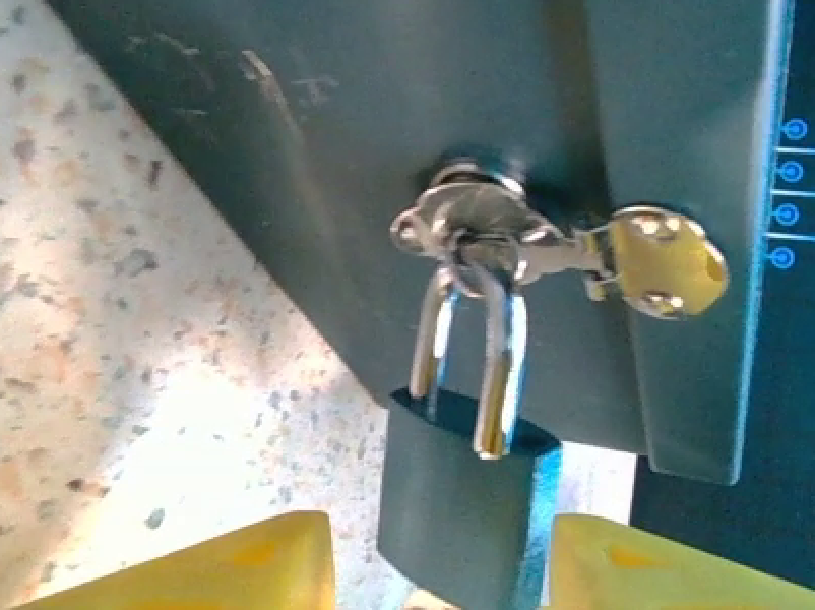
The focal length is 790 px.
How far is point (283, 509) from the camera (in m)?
0.14
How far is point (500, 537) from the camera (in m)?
0.10
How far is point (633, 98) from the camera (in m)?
0.07
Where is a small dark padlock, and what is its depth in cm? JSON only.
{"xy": [472, 472], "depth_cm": 9.7}
